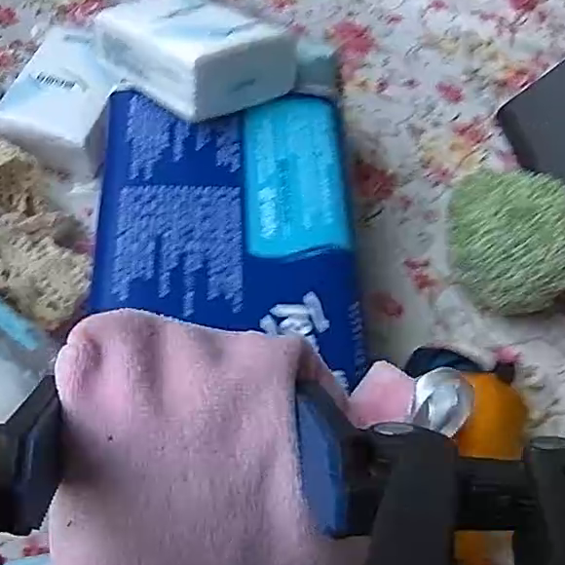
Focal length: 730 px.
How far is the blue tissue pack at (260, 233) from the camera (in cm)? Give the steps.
Actual size ≈ 8.8 cm
Opposite edges: (98, 217), (352, 243)
Size in pixels = sqrt((352 - 98)^2 + (243 - 217)^2) = 255 px
Depth = focal length * actual size / size in pixels = 730 * 8.8 / 255 = 25.2 cm
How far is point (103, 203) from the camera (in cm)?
25.7
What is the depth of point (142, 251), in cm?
24.0
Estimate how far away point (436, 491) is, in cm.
8.1
